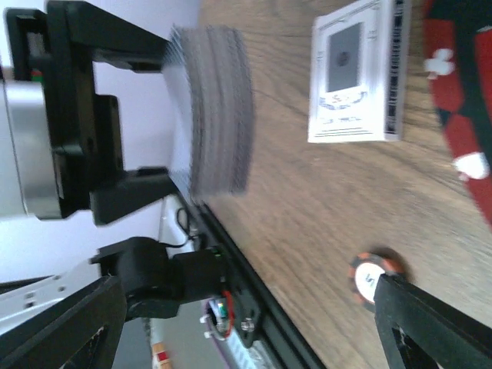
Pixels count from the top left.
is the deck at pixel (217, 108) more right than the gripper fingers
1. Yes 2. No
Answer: 2
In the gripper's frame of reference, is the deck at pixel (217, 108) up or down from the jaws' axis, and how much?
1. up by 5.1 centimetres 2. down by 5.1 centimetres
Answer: 1
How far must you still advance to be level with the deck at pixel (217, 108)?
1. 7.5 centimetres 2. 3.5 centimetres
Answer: 2
